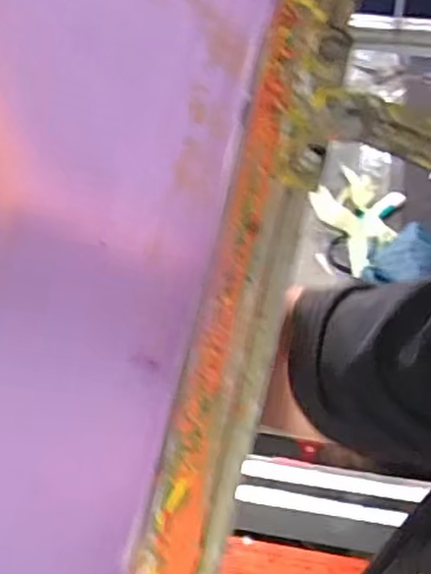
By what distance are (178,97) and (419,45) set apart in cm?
146.1

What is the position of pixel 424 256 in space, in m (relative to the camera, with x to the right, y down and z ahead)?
(0.316, -0.046, 1.040)

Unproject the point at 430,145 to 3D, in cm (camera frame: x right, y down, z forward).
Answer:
(11.0, -7.2, 35.6)

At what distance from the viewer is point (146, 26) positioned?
0.367m

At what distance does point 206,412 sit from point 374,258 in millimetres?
749

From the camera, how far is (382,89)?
1541 mm

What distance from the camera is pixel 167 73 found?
1.206 feet

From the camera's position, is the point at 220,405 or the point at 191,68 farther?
the point at 191,68

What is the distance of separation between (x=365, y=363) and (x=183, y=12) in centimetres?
20.8

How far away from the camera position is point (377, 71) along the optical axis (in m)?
1.587

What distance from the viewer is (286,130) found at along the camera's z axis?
1.143ft

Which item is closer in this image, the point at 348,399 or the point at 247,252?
the point at 247,252

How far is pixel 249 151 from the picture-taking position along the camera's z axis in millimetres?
346

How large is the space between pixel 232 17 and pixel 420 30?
1492mm

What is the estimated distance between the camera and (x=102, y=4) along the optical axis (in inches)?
14.22

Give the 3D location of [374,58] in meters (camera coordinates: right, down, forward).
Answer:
(0.368, -0.525, 1.624)

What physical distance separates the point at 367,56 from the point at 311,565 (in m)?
1.136

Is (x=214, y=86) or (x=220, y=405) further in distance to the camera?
(x=214, y=86)

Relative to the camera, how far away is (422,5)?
2.225 m

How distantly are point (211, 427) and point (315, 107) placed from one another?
16.7 centimetres

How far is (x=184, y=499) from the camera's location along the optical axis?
0.319 m
